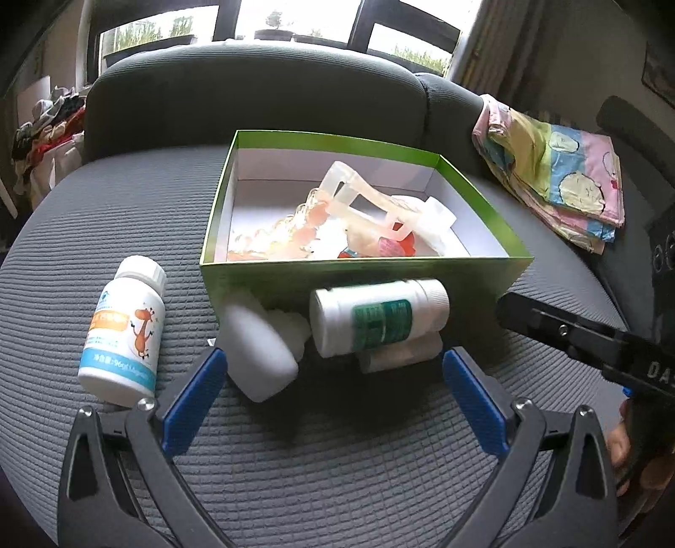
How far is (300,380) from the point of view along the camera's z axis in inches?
6.12

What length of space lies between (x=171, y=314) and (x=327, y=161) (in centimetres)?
24.5

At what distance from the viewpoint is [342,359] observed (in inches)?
6.73

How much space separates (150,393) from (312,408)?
3.84 inches

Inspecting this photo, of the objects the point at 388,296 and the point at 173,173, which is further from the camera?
the point at 173,173

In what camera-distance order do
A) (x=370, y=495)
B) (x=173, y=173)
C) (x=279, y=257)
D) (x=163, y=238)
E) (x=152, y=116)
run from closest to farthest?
1. (x=370, y=495)
2. (x=279, y=257)
3. (x=163, y=238)
4. (x=173, y=173)
5. (x=152, y=116)

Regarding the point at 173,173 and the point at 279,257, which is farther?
the point at 173,173

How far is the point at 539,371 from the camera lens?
191mm

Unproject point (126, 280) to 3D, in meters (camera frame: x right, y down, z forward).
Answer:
(-0.134, 0.003, 0.122)

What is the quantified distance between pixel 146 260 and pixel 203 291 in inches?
2.09

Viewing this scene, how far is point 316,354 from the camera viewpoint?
17.0 centimetres

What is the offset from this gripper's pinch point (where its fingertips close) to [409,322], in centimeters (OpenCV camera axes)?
(3.8, -1.0, 0.5)

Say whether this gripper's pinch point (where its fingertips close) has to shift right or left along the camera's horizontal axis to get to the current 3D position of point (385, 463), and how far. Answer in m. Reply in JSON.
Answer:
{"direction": "right", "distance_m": 0.029}

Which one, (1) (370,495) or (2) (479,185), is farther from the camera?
(2) (479,185)

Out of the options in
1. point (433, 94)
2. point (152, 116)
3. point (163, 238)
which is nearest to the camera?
point (163, 238)

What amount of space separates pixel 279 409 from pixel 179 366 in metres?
0.072

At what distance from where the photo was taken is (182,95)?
0.319m

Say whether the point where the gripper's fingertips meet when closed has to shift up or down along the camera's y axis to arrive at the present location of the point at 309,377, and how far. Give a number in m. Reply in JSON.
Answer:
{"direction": "down", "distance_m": 0.031}

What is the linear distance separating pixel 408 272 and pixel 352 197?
0.061m

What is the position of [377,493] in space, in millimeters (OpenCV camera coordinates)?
(23, 129, 112)

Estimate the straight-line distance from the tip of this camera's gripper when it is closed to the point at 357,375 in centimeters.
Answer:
4.9

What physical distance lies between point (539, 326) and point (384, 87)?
0.530m

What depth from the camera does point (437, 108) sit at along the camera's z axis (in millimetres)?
467

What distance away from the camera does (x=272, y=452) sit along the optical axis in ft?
0.395

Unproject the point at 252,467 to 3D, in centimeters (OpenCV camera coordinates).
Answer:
(-4.9, 10.9, 11.1)

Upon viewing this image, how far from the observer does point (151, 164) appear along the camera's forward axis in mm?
285

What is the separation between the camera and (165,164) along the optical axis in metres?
0.291
